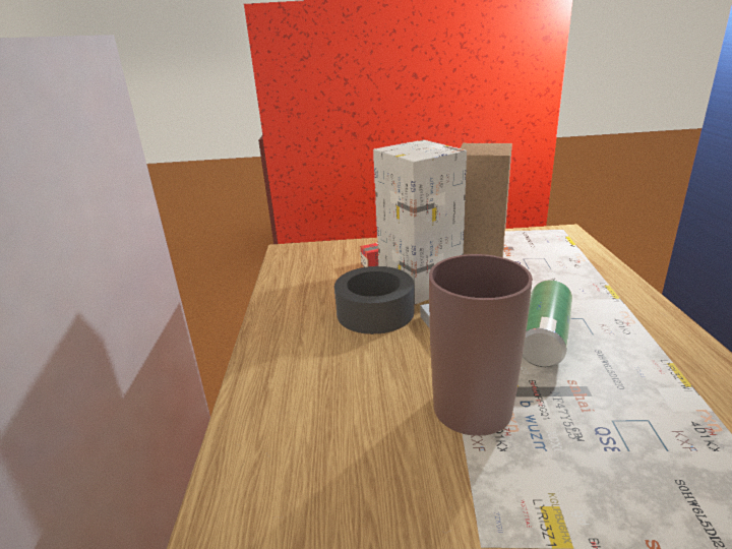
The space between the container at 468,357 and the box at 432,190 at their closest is 18.0 cm.
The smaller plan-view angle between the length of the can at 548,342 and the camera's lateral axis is 67 degrees.
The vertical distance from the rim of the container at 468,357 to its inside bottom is 15.6 cm.
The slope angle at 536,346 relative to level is 90 degrees.
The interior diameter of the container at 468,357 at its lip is 8.7 cm.
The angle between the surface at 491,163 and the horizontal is 90 degrees.
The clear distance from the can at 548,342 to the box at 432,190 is 11.2 cm.
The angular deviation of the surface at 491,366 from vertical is 2 degrees.
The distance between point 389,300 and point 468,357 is 21.3 cm.
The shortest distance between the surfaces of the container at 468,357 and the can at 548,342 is 5.5 cm.
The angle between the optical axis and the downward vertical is 64 degrees.
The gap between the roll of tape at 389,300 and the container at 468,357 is 12.9 cm.
